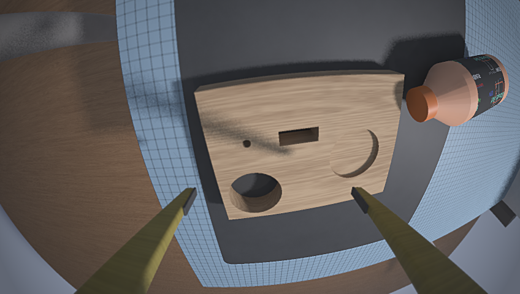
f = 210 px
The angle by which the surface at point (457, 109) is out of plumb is 58 deg.
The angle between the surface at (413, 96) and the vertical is 0 deg.
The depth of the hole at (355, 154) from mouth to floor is 5 millimetres.
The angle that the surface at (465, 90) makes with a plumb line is 50 deg.
